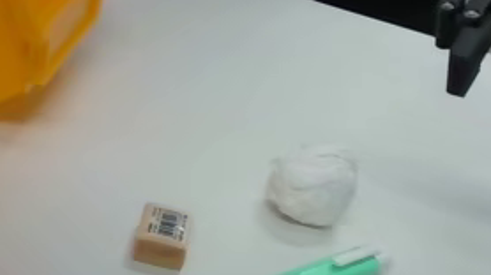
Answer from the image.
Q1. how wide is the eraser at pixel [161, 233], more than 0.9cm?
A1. Yes

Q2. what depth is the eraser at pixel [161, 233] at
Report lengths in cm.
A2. Roughly 45.6cm

